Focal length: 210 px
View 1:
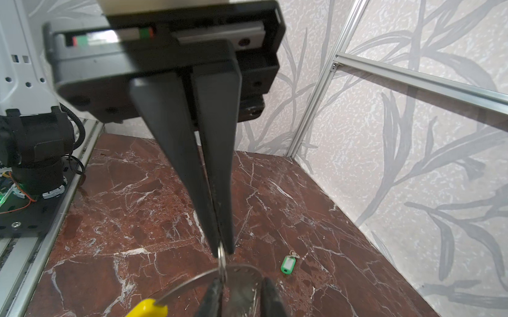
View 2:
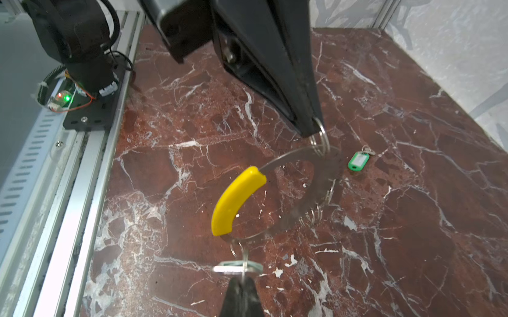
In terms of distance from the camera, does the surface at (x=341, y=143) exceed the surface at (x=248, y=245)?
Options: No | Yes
Yes
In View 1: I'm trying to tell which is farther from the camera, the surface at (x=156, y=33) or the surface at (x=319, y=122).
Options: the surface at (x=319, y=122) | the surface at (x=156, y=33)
the surface at (x=319, y=122)
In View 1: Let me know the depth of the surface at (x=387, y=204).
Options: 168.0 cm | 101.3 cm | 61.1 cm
61.1 cm
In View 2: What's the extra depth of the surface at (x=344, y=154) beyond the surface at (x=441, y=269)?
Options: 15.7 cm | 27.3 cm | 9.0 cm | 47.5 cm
9.0 cm
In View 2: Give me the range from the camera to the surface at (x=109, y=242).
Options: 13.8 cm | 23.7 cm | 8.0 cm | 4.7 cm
23.7 cm
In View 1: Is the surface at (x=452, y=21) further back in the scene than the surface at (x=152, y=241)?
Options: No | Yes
Yes
